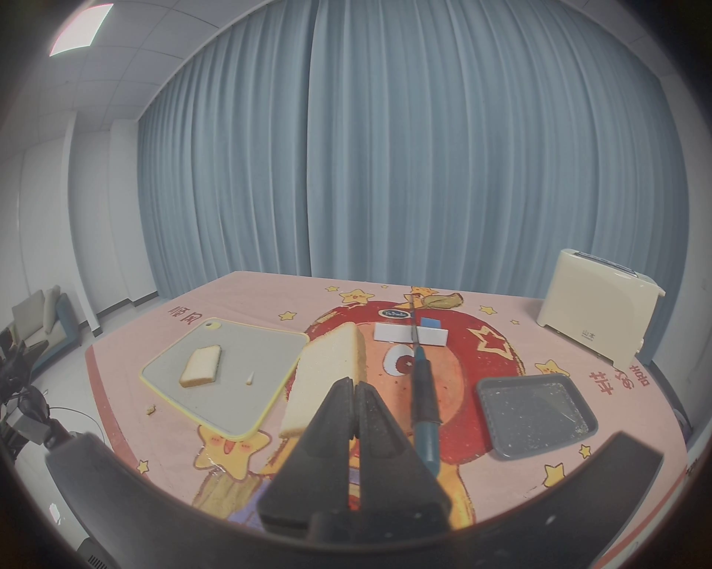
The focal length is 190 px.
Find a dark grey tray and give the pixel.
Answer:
(534, 403)

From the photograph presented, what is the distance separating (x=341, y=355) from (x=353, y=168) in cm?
100.1

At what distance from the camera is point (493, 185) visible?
2.399 feet

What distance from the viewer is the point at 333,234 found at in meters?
1.053

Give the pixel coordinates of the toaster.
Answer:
[600, 304]

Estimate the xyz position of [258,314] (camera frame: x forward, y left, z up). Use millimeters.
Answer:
(389, 211, -64)

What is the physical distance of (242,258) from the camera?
130.7cm

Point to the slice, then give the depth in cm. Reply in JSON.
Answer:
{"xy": [325, 375], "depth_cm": 10.5}

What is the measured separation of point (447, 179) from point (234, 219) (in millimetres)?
1368

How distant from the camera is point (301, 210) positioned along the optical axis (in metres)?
1.027

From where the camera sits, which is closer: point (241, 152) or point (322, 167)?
point (322, 167)

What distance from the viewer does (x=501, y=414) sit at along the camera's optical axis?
0.514 ft

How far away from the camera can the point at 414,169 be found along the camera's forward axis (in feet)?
2.670

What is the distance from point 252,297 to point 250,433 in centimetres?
37.6

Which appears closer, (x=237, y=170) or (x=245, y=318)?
(x=245, y=318)

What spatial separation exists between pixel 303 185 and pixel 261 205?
1.148ft

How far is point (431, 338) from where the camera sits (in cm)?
28.5

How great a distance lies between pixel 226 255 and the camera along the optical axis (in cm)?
134.1

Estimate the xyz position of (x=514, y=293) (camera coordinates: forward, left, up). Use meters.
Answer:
(0.873, -0.873, -0.048)

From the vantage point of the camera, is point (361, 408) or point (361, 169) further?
point (361, 169)
